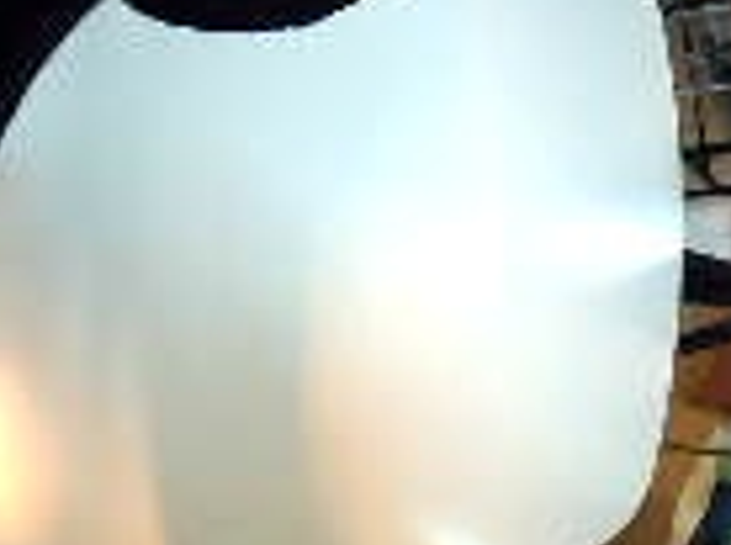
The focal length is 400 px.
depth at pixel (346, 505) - 194mm
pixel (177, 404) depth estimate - 155mm
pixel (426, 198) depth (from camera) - 218mm
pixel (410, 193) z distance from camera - 213mm
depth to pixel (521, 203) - 256mm
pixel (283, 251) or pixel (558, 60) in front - Pixel (283, 251)
